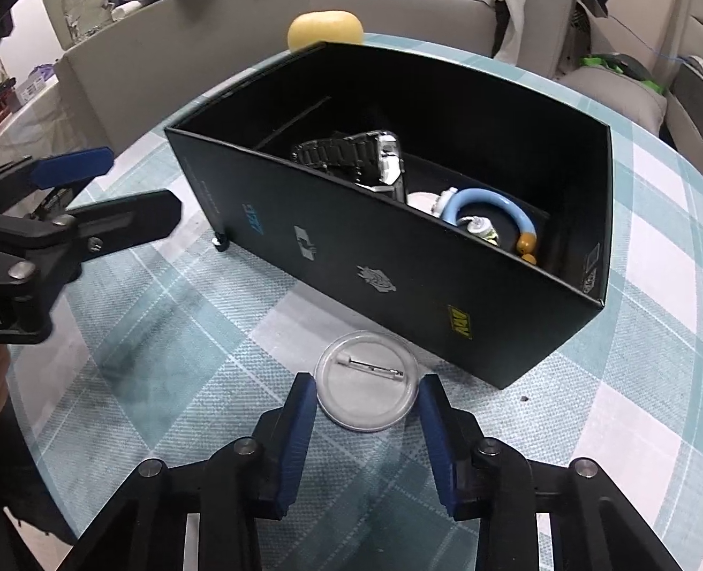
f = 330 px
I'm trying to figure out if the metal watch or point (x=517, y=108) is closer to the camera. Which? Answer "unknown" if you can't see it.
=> point (x=517, y=108)
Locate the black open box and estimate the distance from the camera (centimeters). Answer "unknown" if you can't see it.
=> (x=360, y=258), 11cm
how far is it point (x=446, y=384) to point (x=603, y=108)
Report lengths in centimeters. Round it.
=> 40cm
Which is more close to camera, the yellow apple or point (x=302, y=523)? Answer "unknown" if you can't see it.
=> point (x=302, y=523)
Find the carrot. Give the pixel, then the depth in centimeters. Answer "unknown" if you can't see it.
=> unknown
